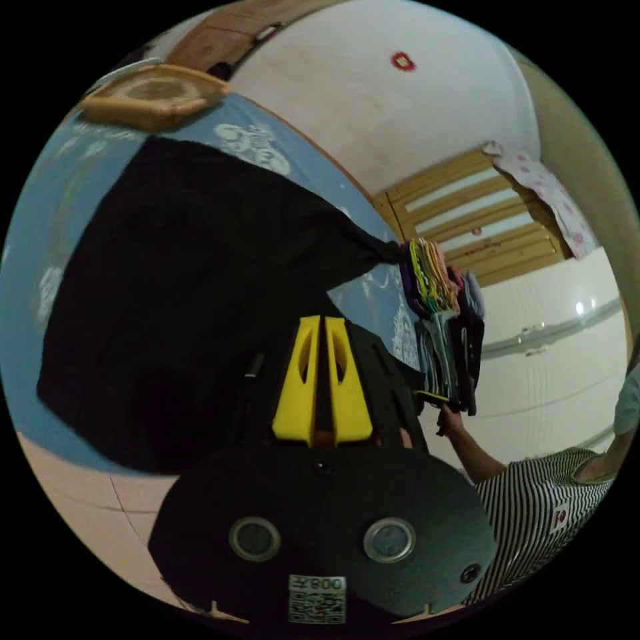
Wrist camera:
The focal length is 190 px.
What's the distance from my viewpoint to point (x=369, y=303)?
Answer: 29.6 inches
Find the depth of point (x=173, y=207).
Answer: 9.1 inches
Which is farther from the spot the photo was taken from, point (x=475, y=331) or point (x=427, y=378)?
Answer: point (x=427, y=378)
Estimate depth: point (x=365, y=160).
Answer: 90.4 inches
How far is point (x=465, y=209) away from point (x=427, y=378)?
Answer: 104.2 inches
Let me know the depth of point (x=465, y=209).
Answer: 76.6 inches
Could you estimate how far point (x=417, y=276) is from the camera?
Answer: 44.0 inches
